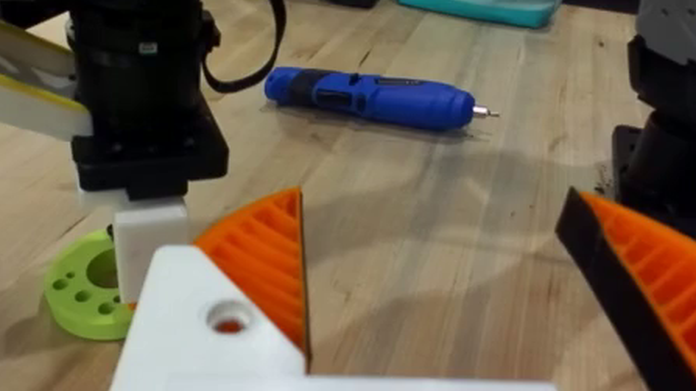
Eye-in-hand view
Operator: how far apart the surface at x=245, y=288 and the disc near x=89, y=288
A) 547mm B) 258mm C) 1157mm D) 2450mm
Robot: B
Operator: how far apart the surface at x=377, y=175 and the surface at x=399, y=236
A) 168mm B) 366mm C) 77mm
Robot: C
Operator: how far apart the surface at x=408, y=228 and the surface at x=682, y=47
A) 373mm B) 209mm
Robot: B
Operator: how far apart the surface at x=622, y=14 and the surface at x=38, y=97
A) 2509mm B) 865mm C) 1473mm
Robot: B
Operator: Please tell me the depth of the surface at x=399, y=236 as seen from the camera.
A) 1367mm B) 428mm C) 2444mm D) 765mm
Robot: B
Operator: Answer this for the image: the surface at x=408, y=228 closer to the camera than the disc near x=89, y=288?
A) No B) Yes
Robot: A
